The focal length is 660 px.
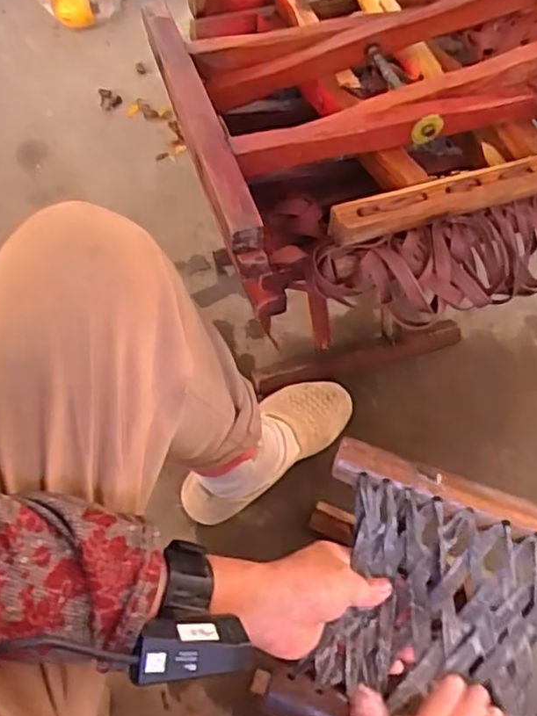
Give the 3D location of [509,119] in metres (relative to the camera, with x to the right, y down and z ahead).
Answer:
(0.211, -0.209, 0.569)

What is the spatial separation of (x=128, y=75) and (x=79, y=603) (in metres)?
0.996

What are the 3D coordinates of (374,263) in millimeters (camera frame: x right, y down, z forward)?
(85, -75, 524)

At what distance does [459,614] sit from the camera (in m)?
0.522

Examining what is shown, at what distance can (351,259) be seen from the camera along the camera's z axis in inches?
20.74

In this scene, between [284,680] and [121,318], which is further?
[284,680]

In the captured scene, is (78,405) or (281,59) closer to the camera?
(78,405)

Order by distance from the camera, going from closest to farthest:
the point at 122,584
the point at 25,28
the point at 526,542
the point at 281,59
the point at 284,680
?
the point at 122,584 < the point at 284,680 < the point at 526,542 < the point at 281,59 < the point at 25,28

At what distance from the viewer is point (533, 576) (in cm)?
53.2

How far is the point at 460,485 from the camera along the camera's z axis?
54.9cm

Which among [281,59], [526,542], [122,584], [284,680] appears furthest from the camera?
[281,59]

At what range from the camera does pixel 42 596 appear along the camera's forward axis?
0.385 m

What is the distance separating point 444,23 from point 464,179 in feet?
0.595

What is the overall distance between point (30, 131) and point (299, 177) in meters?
0.733

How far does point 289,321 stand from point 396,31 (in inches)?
17.22

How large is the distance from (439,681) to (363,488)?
147 millimetres

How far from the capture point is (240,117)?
64.8 centimetres

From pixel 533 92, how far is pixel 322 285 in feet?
0.823

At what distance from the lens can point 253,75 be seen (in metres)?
0.599

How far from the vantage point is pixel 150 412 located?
1.495 ft

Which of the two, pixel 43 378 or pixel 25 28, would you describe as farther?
pixel 25 28

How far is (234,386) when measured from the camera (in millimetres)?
643

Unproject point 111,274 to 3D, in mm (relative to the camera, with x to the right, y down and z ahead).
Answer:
(-97, -51, 402)
